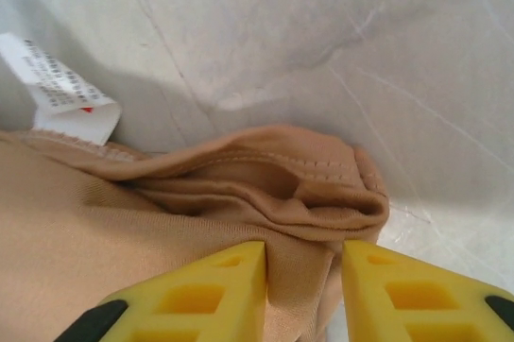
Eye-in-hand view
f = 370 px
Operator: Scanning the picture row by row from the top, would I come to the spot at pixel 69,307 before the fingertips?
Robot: no
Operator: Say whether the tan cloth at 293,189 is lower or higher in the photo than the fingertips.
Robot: higher
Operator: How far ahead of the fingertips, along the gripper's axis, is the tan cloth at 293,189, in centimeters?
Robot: 1.3
